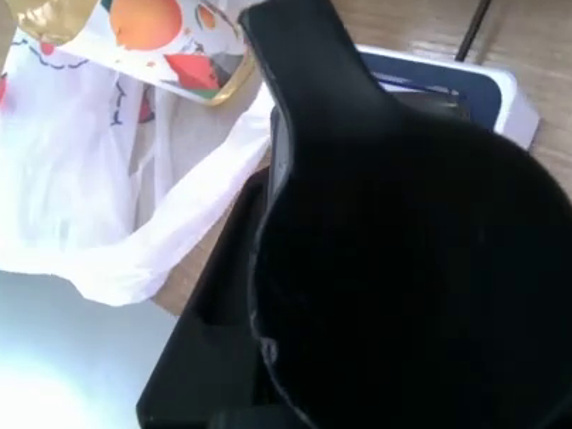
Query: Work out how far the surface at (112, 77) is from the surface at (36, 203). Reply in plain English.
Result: The distance of the surface at (112, 77) from the surface at (36, 203) is about 0.11m.
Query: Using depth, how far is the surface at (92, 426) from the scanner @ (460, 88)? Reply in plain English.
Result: A string stretched from the surface at (92, 426) to the scanner @ (460, 88) would measure 1.54m.
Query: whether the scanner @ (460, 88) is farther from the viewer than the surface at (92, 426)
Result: No
